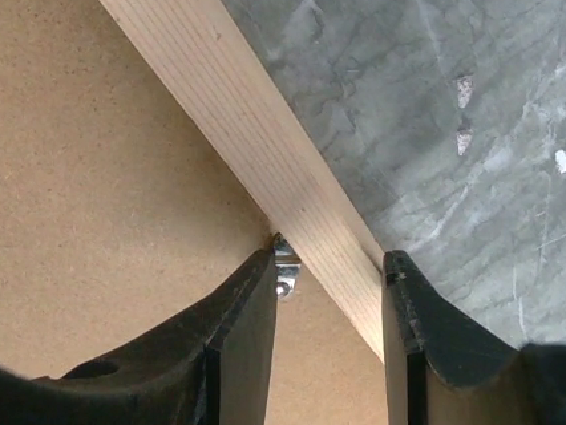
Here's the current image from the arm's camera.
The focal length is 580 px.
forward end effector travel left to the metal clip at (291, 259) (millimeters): 6
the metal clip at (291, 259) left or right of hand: left
